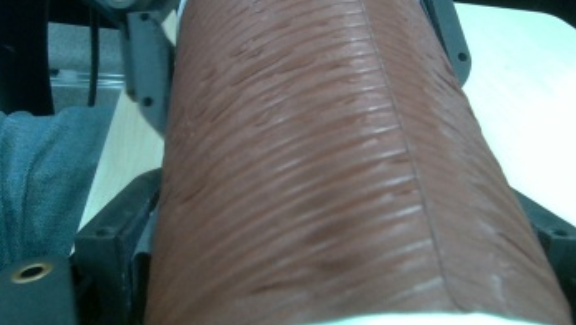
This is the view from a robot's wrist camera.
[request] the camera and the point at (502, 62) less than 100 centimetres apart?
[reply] Yes
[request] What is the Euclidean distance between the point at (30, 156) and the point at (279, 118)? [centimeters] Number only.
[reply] 27.4
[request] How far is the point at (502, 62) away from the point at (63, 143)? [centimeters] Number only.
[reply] 45.3
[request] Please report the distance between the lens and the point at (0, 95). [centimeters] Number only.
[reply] 40.3
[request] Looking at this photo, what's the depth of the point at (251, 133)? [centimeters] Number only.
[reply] 6.4
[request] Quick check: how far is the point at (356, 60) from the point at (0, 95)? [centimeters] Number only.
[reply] 48.3
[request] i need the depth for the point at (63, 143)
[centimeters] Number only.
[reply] 27.9
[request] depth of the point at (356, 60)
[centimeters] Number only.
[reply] 6.8
